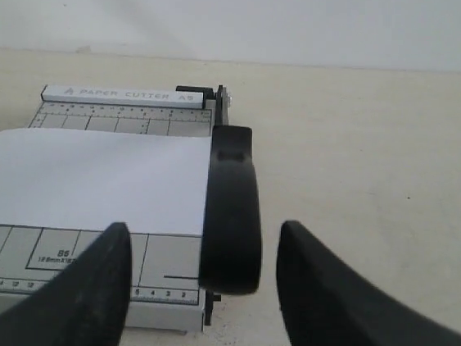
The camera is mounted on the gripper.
1. How far apart are the jaw tips and the paper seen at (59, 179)?
[A] 6 cm
[B] 23 cm
[C] 12 cm
[B]
